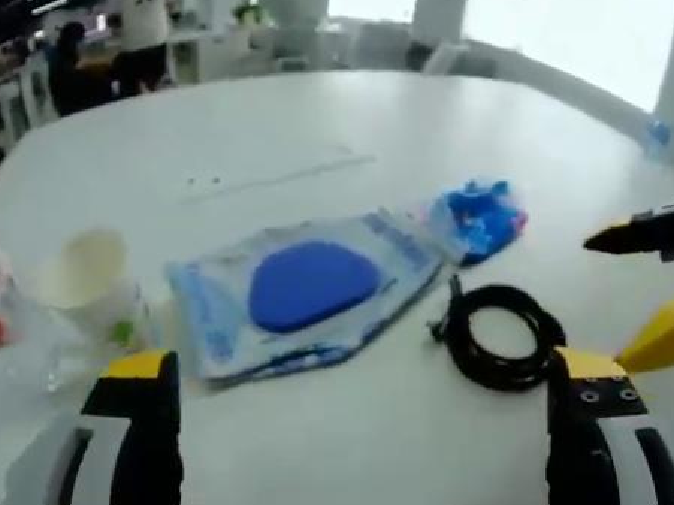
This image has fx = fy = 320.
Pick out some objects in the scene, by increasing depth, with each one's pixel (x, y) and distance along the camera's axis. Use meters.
coiled black cable: [496, 374]; 0.193 m
blue wet wipes pack: [212, 295]; 0.216 m
blue crumpled wrapper: [474, 221]; 0.333 m

